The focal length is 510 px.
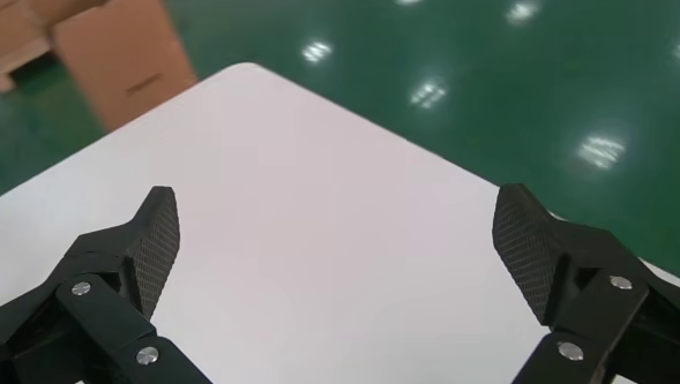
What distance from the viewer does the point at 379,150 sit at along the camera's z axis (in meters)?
0.702

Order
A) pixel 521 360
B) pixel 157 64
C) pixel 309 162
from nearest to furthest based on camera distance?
pixel 521 360, pixel 309 162, pixel 157 64

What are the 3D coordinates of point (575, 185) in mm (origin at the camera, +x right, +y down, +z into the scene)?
(644, -20, 1421)

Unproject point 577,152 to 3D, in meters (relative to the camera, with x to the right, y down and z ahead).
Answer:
(0.687, -0.115, 1.498)

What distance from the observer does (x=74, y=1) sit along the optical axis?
1.389 m

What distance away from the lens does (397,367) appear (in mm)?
488

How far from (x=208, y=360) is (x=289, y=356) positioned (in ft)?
0.293

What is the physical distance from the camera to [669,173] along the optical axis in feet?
4.500

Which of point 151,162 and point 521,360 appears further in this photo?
point 151,162

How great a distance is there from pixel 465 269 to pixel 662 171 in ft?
3.648

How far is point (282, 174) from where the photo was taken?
711mm

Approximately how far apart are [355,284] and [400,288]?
0.163 ft

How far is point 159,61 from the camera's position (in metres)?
1.226

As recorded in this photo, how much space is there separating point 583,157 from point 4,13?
9.347 feet

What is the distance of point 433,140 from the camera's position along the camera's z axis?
170.4 cm

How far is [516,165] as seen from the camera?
1535mm

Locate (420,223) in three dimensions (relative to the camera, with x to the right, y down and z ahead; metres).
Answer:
(0.094, 0.036, 0.600)

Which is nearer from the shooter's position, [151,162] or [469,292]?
[469,292]

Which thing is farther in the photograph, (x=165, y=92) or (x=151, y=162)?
(x=165, y=92)

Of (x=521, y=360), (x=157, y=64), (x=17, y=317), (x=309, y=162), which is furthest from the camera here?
(x=157, y=64)

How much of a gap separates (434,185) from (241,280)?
0.263m

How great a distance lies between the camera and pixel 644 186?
136.3 cm

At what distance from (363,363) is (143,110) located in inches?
39.15
